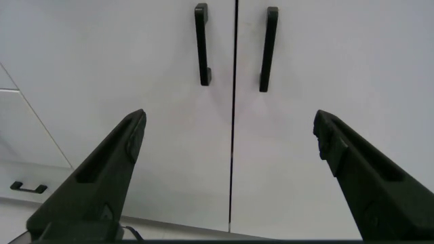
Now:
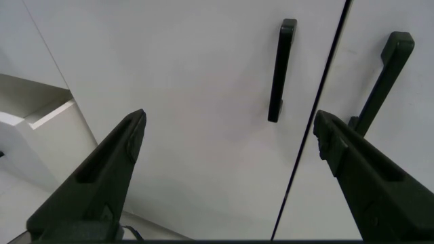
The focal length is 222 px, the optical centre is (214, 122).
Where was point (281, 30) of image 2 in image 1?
[195, 11]
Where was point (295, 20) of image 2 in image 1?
[205, 4]
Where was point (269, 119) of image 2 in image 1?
[202, 84]
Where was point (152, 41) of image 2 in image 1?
[97, 31]
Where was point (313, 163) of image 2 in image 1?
[244, 119]
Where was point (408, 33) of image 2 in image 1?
[277, 7]
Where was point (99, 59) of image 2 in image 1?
[48, 53]
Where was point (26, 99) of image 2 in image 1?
out of view
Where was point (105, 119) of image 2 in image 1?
[60, 113]
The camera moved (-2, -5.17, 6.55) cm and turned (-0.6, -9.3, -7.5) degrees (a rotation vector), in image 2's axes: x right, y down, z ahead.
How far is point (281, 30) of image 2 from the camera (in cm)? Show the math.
Same point in image 1: (195, 11)
Lens distortion: small
Corrected for the turn = (195, 11) rotated by (0.6, 9.3, 7.5) degrees = (246, 8)
Shift in x = 246 − 281 = -35 px
Pixels from centre = 246 − 214 = 32 px
Depth = (focal length × move right − pixels from centre × move ahead) / shift = (222 × (-2) − 32 × 6.55) / (-35) = (-444 − 209.6) / (-35) = -653.6 / (-35) = 18.7 cm
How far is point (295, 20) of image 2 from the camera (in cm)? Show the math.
Same point in image 1: (205, 4)
Lens distortion: small
Corrected for the turn = (205, 4) rotated by (0.6, 9.3, 7.5) degrees = (257, 2)
Shift in x = 257 − 295 = -38 px
Pixels from centre = 257 − 214 = 43 px
Depth = (focal length × move right − pixels from centre × move ahead) / shift = (222 × (-2) − 43 × 6.55) / (-38) = (-444 − 281.65) / (-38) = -725.65 / (-38) = 19.1 cm
